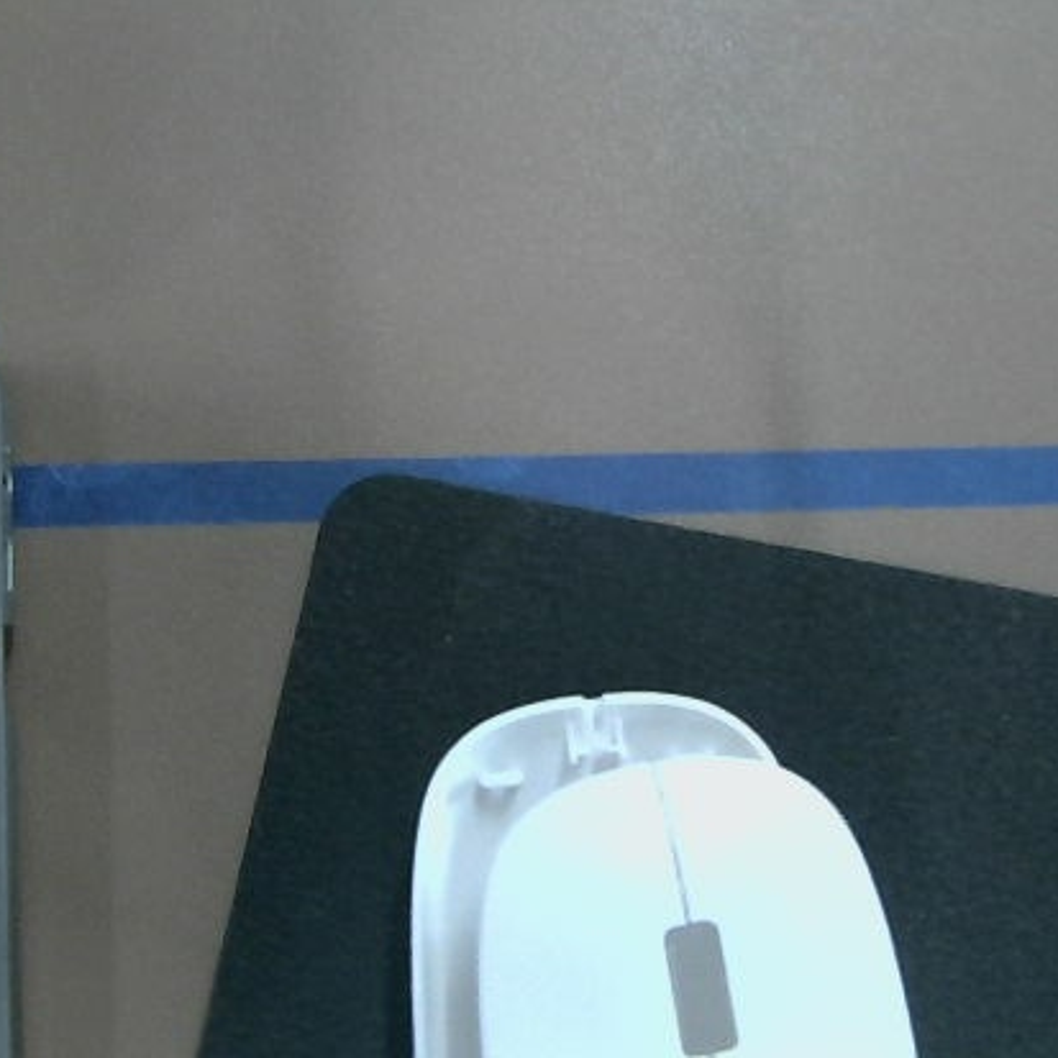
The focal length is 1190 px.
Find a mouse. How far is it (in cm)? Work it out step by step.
Location: (680, 905)
Edges: (482, 906), (879, 906)
Size in the image = 879 - 482 = 397 px
Actual size ≈ 5.2 cm
Depth = focal length × actual size / size in the image = 1190 × 5.2 / 397 = 15.6 cm
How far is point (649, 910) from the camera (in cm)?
14.5
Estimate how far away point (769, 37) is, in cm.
21.5
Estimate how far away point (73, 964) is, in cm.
17.4
